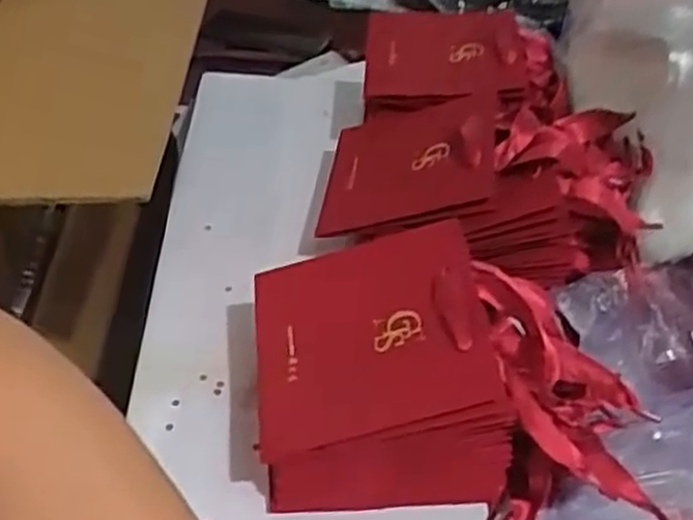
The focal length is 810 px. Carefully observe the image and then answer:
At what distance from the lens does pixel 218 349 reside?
576 millimetres

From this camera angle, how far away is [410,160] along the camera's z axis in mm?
654

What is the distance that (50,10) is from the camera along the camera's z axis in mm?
842

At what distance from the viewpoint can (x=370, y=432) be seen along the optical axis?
438 mm

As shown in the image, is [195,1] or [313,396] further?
[195,1]

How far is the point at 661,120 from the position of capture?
0.598 metres

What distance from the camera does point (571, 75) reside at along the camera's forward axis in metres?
0.690

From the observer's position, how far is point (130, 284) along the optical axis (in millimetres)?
950

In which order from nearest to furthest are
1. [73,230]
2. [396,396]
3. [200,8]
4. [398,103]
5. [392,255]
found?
[396,396] → [392,255] → [398,103] → [200,8] → [73,230]

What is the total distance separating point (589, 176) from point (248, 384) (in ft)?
0.946

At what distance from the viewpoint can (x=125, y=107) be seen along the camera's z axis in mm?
965

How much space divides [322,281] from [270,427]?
0.109 metres

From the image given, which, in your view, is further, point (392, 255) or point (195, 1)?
point (195, 1)

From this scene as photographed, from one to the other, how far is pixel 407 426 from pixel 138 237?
1.861ft

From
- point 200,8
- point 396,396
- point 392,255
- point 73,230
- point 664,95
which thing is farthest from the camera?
point 73,230

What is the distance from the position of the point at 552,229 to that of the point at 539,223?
13 mm

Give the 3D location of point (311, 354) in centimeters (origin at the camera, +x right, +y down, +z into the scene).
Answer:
(-2.2, 5.8, 49.2)

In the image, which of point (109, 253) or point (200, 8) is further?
point (109, 253)

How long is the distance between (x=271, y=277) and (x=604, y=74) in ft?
1.068

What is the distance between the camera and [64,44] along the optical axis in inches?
34.81

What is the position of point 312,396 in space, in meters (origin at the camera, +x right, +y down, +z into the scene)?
(-0.020, 0.080, 0.470)

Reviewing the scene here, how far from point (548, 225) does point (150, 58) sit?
1.657ft

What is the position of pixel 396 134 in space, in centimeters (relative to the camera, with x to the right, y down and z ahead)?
(4.2, -10.6, 67.7)
